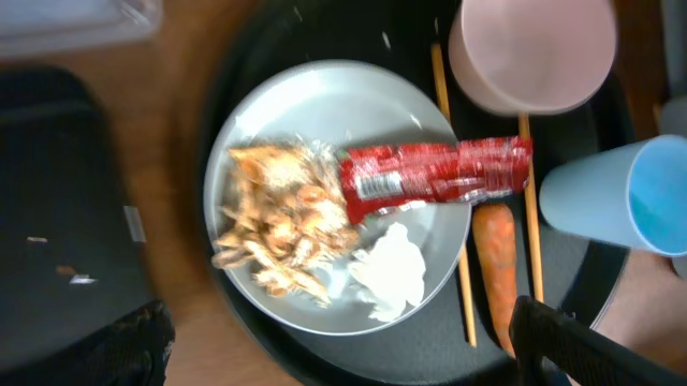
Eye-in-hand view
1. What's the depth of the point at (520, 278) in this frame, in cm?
About 29.4 centimetres.
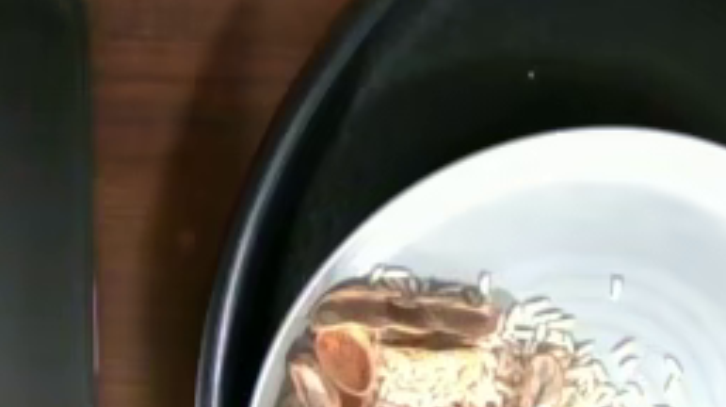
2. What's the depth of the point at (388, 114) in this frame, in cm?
About 24.4 centimetres.
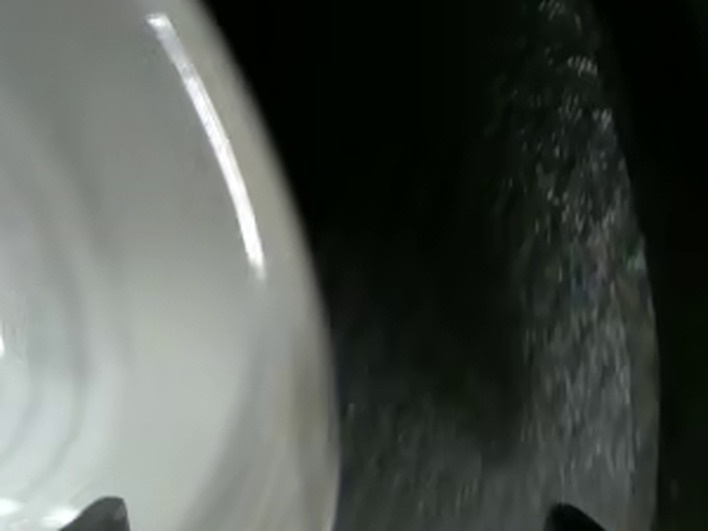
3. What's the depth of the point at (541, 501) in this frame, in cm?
About 11.1 centimetres.
